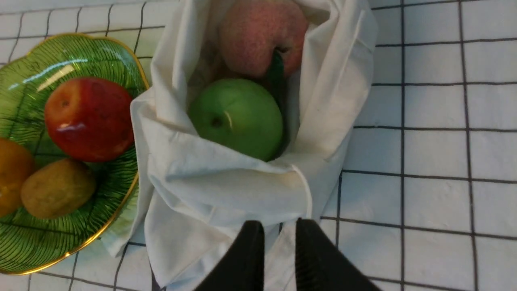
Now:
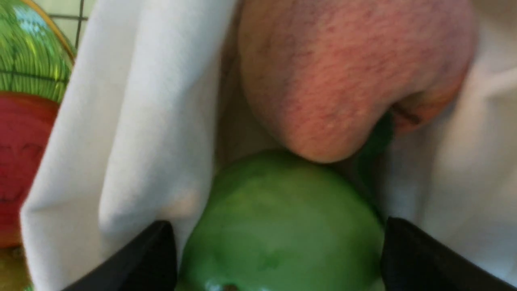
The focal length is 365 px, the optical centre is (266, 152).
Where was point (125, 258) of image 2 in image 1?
on the gripper
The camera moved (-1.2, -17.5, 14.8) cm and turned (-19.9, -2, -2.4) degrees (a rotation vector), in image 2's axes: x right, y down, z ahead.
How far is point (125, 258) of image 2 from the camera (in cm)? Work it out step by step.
Match in image 1: it moves with the camera, so can't triangulate
Estimated depth ~ 9.1 cm
